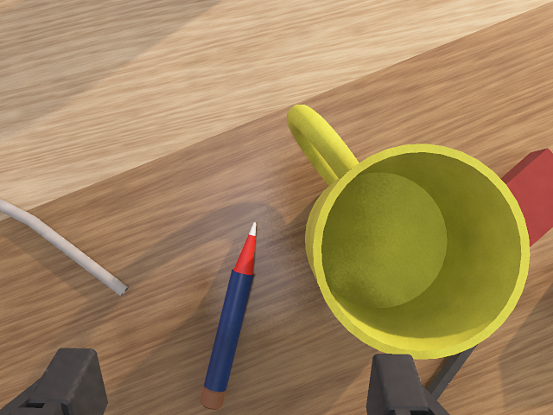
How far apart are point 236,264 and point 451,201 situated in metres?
0.110

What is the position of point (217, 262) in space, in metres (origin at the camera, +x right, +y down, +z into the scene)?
(-0.032, 0.029, 0.243)

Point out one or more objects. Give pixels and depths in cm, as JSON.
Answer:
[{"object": "block", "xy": [534, 191], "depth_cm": 22.4}, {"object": "marker", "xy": [229, 327], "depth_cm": 23.1}, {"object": "mug", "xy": [411, 243], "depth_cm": 23.7}]

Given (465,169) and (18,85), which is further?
(18,85)

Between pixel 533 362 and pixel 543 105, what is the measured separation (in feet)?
0.444

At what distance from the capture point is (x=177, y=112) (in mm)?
246

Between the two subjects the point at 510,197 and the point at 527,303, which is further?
the point at 527,303

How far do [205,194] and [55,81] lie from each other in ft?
0.336

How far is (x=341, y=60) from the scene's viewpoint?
244 mm

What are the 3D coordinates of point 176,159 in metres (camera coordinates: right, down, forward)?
(-0.054, -0.026, 0.245)

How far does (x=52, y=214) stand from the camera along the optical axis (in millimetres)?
246

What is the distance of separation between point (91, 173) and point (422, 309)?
0.606 ft

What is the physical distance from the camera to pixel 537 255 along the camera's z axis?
23.9cm

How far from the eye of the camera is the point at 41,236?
0.246 meters

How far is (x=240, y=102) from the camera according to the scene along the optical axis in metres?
0.245

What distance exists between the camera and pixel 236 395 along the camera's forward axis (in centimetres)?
24.2

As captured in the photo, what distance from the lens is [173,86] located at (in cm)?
24.6
